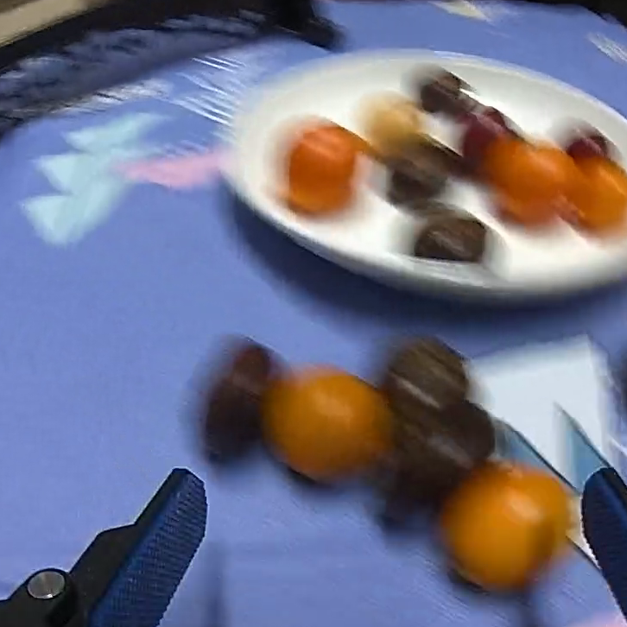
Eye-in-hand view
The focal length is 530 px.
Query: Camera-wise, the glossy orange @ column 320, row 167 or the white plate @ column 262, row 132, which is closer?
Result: the glossy orange
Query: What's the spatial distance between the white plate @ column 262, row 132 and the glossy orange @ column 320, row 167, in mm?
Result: 78 mm
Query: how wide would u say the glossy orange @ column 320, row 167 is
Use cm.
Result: 3.4 cm
